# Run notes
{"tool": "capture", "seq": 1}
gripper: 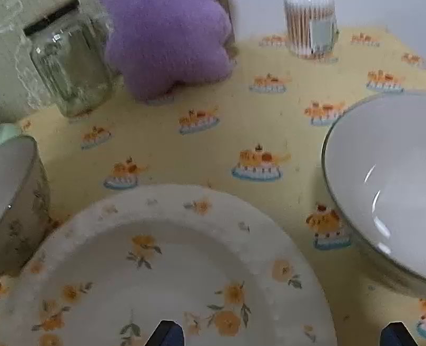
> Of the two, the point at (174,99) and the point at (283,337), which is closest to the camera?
The point at (283,337)
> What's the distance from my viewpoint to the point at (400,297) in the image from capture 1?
About 14.5 cm
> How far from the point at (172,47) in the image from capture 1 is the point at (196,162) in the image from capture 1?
About 13.4 cm
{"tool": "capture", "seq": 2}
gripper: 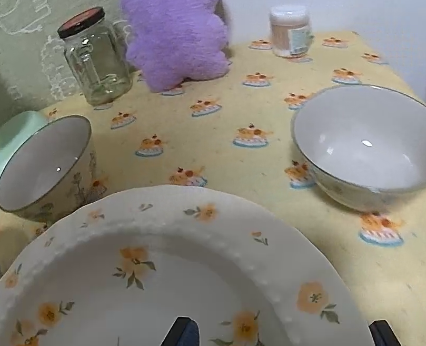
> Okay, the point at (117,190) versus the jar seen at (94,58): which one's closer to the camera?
The point at (117,190)
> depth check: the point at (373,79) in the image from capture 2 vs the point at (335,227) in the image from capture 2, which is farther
The point at (373,79) in the image from capture 2
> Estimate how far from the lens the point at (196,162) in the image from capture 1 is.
About 26.1 cm
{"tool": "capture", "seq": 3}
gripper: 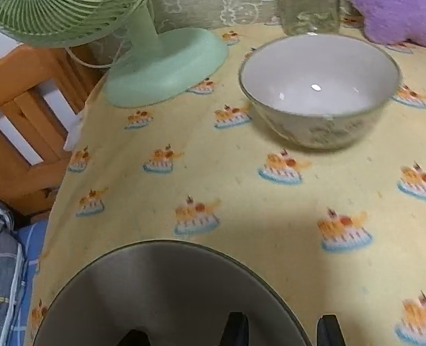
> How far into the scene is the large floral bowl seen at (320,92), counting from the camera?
About 27.9 cm
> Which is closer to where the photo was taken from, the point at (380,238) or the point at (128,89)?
The point at (380,238)
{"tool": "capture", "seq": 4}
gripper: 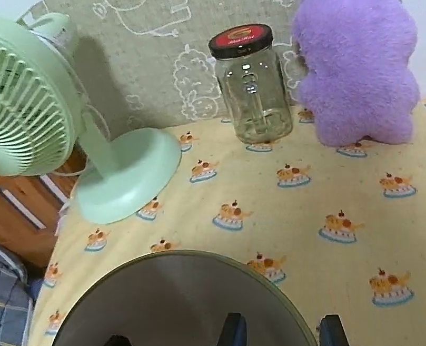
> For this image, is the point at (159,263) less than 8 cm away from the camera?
No
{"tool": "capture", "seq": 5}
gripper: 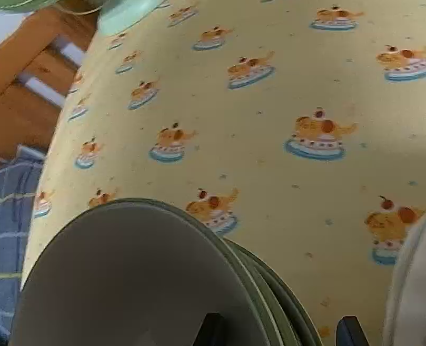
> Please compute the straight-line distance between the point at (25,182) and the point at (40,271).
About 87.6 cm
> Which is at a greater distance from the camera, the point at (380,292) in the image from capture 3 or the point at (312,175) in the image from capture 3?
The point at (312,175) in the image from capture 3
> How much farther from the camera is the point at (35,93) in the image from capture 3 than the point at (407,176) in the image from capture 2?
32.4 cm
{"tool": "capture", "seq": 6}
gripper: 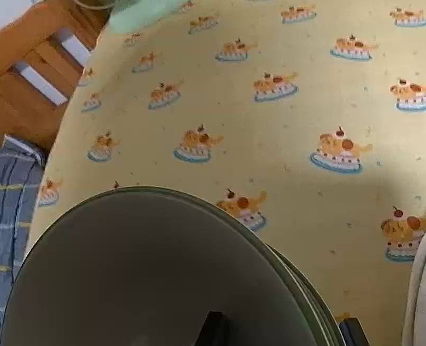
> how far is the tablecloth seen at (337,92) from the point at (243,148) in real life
About 8.7 cm
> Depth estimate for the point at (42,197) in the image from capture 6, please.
About 33.5 cm
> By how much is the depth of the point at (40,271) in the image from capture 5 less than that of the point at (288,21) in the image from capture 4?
26.3 cm
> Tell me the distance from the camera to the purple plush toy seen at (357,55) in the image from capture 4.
About 29.6 cm
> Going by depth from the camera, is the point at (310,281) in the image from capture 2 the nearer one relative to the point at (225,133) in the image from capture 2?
Yes
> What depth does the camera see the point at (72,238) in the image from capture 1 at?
About 19.9 cm
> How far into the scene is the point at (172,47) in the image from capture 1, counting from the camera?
About 31.1 cm
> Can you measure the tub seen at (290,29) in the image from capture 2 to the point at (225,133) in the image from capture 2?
About 19.3 cm
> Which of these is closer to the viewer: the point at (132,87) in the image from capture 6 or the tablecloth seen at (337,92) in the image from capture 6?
The tablecloth seen at (337,92) in the image from capture 6
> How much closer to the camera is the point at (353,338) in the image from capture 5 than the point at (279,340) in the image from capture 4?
2.3 cm
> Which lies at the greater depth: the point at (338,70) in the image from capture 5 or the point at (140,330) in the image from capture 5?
The point at (338,70) in the image from capture 5
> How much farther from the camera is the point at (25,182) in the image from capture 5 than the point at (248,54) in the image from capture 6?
53.8 cm
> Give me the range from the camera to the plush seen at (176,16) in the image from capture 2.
About 38.7 cm
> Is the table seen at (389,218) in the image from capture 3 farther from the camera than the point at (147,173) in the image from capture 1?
No
